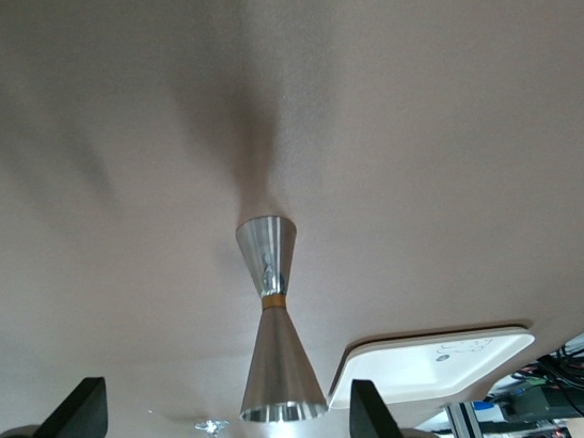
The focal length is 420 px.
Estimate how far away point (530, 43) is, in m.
0.175
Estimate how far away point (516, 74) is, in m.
0.188
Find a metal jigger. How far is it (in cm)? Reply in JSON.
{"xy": [283, 387], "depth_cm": 20.2}
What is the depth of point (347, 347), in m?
0.491
